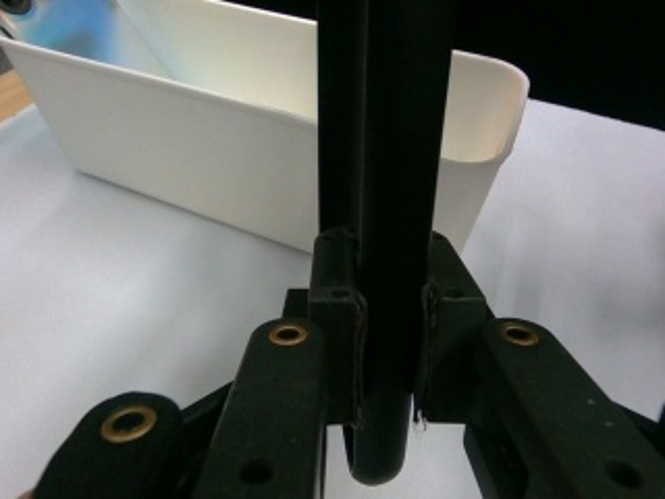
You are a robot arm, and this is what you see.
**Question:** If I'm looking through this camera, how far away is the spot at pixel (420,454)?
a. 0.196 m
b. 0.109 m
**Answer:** a.

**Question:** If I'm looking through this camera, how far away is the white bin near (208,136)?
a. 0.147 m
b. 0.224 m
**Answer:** b.

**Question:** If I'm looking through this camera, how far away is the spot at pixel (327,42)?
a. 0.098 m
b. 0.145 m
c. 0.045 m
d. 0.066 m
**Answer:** a.

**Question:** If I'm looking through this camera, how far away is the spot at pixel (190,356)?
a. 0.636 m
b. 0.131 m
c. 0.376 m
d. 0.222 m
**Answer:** d.

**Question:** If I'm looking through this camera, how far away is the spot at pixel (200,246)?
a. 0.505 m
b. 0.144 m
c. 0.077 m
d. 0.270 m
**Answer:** d.

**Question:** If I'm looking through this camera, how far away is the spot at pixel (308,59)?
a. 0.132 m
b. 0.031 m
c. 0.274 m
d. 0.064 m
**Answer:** c.

